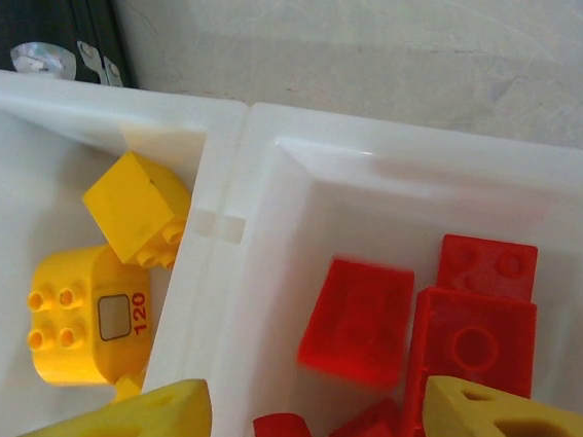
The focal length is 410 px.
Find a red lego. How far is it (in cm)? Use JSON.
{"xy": [354, 338], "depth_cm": 13.9}
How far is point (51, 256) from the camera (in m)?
0.178
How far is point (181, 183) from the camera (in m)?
0.179
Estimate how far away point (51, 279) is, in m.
0.169
